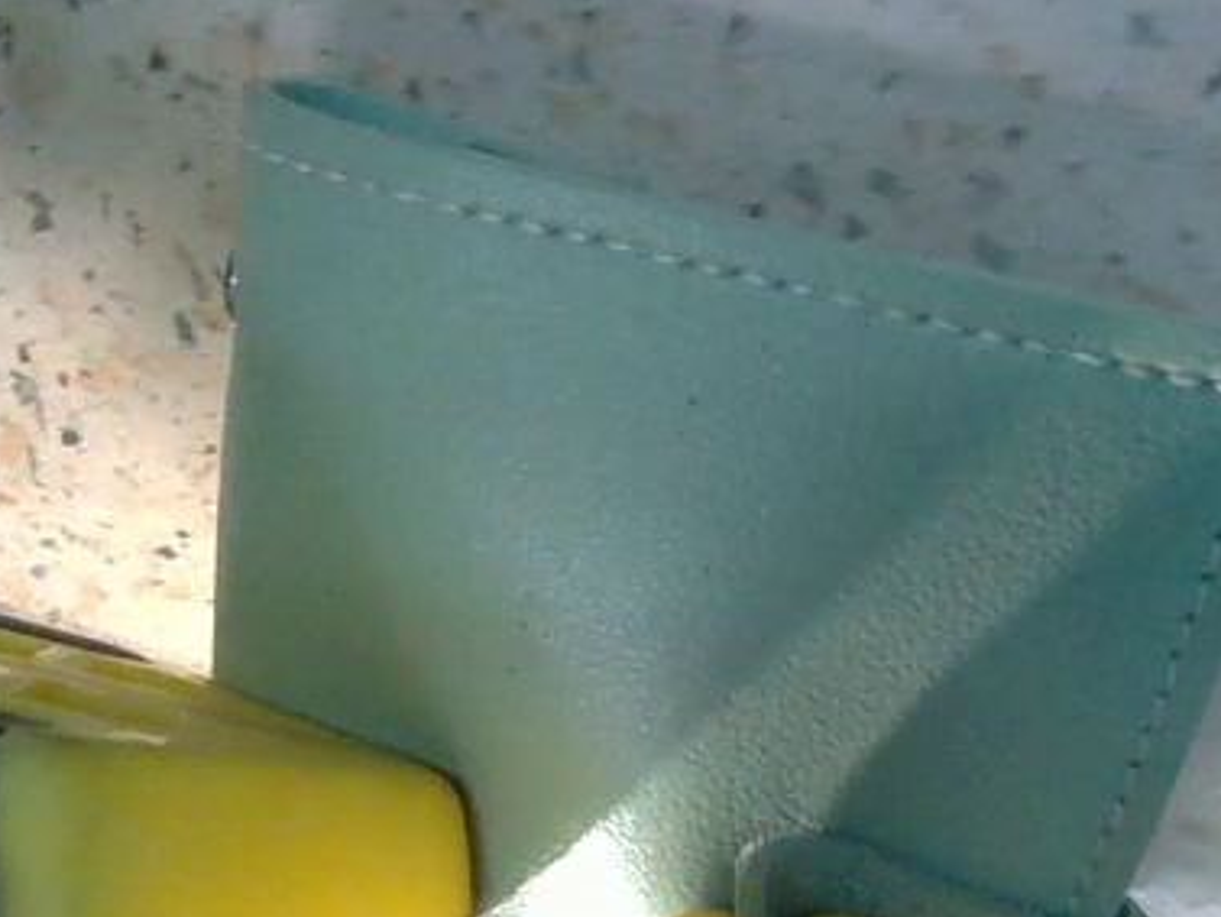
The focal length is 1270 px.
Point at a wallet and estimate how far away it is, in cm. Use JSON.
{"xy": [795, 575], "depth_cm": 9.6}
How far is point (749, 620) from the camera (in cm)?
9.8
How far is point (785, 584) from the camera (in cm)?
9.6
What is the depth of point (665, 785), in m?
0.10
